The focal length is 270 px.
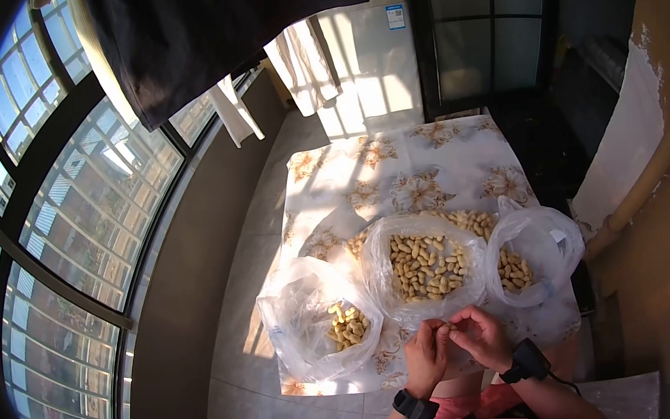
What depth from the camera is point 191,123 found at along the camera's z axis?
1705 millimetres

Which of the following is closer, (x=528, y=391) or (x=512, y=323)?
(x=528, y=391)

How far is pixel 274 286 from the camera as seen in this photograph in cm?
49.5

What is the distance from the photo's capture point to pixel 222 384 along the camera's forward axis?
100.8cm

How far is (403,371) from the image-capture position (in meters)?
0.39

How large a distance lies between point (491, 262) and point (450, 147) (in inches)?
14.08

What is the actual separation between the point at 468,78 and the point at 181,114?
167.5 centimetres

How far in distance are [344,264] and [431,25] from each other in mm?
1064

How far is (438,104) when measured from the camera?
4.133ft

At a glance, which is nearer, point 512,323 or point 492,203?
point 512,323

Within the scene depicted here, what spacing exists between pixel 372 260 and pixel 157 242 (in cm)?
105.1

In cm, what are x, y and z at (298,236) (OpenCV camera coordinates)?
(-8.7, 6.4, 63.1)

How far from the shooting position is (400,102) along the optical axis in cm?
119.5

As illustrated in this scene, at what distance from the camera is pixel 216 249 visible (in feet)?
4.09

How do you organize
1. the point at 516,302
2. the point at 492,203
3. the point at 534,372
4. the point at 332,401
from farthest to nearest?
the point at 332,401 → the point at 492,203 → the point at 516,302 → the point at 534,372

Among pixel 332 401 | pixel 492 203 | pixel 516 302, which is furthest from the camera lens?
pixel 332 401

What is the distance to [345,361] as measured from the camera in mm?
373

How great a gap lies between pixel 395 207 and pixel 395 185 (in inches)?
2.43

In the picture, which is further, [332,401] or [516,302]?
[332,401]

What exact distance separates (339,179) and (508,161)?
1.422ft

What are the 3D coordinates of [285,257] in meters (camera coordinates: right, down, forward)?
(-0.115, 0.108, 0.600)

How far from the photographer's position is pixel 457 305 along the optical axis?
1.290 ft

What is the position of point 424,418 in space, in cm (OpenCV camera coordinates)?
(11.3, 29.9, 27.9)
